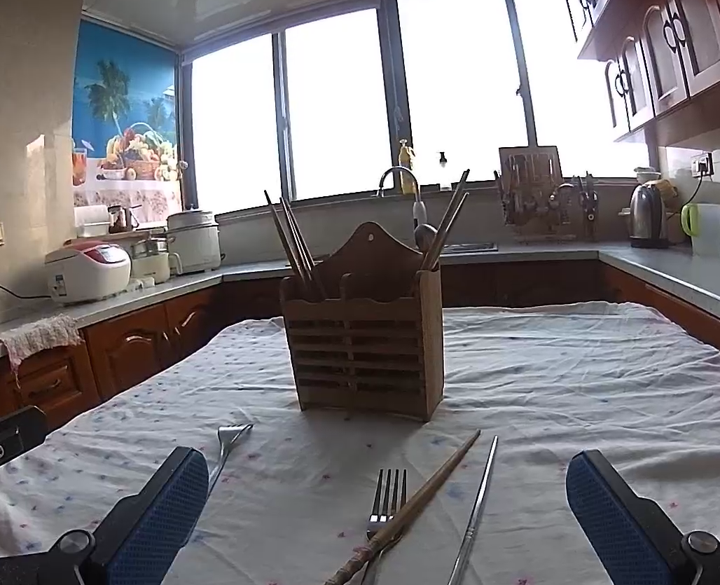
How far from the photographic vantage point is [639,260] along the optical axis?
0.981 metres

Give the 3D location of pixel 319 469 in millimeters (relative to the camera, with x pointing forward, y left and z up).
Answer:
(319, 33, -139)

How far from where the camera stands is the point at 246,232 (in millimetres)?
2350

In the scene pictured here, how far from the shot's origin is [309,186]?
91.95 inches

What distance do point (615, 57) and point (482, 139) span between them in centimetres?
80.2

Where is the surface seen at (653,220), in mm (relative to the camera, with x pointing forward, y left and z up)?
(1214, -993, 267)

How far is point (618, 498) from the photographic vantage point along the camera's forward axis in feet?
0.236

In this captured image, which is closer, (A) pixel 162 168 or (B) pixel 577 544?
(B) pixel 577 544

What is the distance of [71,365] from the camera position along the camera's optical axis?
98.2 cm

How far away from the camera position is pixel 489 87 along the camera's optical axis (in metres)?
1.959

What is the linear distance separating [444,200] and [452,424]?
5.678 feet

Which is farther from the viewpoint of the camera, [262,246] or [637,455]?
[262,246]

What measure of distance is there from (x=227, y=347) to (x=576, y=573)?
647mm

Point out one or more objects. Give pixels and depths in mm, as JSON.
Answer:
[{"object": "wooden chopstick", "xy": [397, 527], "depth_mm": 231}, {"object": "metal chopstick", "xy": [464, 553], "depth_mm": 205}]

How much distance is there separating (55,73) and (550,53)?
235.5cm

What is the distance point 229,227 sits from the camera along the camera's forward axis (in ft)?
7.813

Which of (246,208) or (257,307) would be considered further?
(246,208)

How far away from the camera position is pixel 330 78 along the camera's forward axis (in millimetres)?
2198
